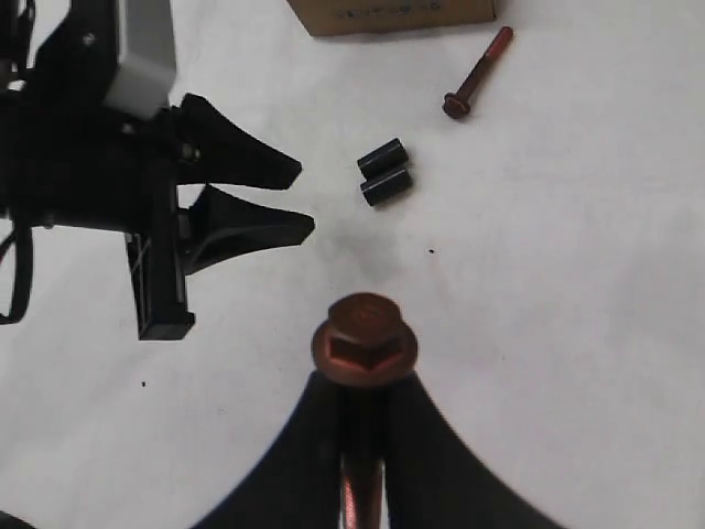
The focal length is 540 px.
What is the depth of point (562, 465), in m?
0.306
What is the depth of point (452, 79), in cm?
40.5
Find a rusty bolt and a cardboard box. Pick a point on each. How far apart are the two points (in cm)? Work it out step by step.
Rusty bolt: at (366, 347), depth ≈ 9.0 cm
Cardboard box: at (324, 17), depth ≈ 42.1 cm
Offset in the image plane ≈ 19.4 cm
Depth offset = 42.1 - 9.0 = 33.1 cm
Straight-line distance = √(offset in the image plane² + depth offset²) = √(19.4² + 33.1²) = 38.4 cm
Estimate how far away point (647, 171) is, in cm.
34.1
